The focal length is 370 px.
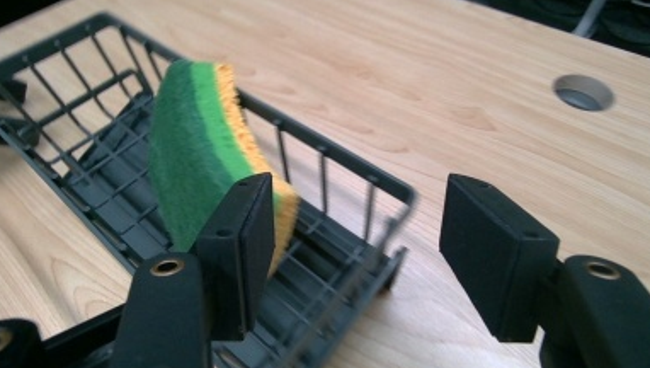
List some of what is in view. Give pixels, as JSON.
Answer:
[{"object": "sponge", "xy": [196, 155]}]

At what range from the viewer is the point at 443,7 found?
41.2cm

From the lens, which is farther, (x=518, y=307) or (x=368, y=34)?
(x=368, y=34)

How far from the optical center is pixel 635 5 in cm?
167.8

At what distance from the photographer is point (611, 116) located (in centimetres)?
30.4

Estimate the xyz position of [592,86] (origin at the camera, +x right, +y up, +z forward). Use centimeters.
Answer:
(24.4, 8.9, 33.4)

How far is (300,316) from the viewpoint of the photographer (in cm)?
21.0

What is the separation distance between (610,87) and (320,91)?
0.256 metres

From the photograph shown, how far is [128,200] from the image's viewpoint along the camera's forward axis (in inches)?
10.01

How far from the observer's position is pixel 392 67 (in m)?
0.353

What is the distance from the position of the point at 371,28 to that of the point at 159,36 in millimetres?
230

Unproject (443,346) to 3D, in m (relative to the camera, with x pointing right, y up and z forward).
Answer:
(0.066, -0.091, 0.203)

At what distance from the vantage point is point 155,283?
0.062 m

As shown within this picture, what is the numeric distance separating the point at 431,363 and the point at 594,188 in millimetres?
177

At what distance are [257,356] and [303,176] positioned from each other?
0.130 meters

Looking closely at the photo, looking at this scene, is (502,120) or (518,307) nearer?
(518,307)

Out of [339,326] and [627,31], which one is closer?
[339,326]

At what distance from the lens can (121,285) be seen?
0.234 m
